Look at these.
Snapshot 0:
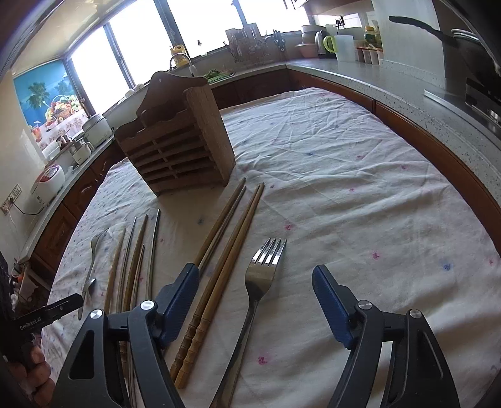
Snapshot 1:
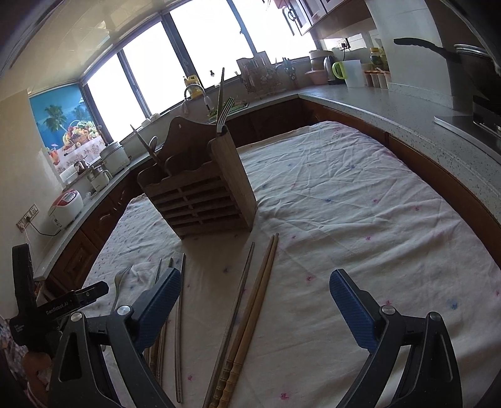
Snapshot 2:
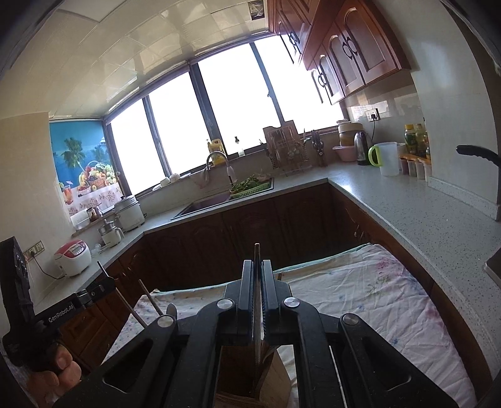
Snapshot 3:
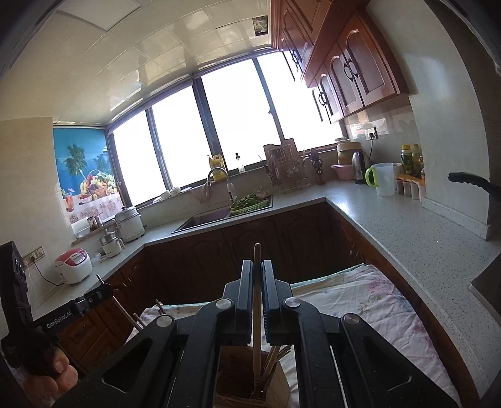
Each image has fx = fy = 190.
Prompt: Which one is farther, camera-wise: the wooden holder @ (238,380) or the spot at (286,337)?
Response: the wooden holder @ (238,380)

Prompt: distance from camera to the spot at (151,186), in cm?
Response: 204.4 centimetres

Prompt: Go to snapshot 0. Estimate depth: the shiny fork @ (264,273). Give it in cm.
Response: 14.6 centimetres

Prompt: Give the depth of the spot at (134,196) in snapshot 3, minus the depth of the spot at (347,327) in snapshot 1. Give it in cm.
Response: 196.8 centimetres

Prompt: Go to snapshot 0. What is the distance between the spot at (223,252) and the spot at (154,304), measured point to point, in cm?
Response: 11.4 centimetres

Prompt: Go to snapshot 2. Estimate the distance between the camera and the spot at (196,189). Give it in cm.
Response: 179.2 centimetres

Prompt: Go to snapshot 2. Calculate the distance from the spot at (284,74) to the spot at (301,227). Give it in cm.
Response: 149.4 centimetres

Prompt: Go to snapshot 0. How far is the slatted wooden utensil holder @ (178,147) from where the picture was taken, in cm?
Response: 22.7 centimetres

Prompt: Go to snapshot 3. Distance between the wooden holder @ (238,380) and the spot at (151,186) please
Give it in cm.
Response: 227.3 centimetres

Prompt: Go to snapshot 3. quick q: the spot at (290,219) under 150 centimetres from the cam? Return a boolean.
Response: true

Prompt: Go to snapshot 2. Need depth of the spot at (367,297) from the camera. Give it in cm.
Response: 32.5 centimetres

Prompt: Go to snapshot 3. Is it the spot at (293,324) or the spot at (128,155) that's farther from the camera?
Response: the spot at (128,155)

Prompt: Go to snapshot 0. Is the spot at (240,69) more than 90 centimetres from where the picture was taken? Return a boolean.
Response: true

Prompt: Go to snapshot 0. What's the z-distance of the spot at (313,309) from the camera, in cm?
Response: 12.7 centimetres

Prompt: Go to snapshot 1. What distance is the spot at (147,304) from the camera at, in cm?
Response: 7.2 centimetres

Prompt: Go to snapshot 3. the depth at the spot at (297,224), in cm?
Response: 122.4 centimetres

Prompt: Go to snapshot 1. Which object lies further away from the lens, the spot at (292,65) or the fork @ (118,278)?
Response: the spot at (292,65)

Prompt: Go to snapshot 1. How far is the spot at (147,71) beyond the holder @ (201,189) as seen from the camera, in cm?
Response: 117.6 centimetres

